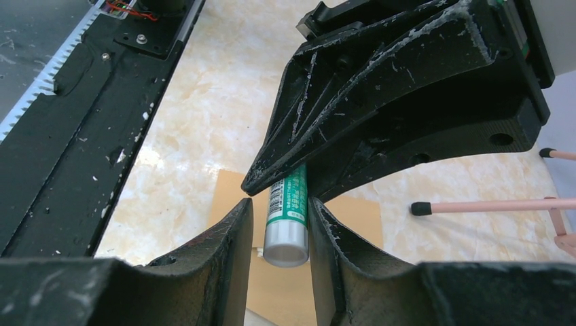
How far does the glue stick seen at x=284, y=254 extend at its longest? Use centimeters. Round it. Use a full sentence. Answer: Based on the photo, the length of the glue stick seen at x=284, y=254 is estimated at 4 cm.
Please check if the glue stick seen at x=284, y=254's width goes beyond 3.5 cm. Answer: No
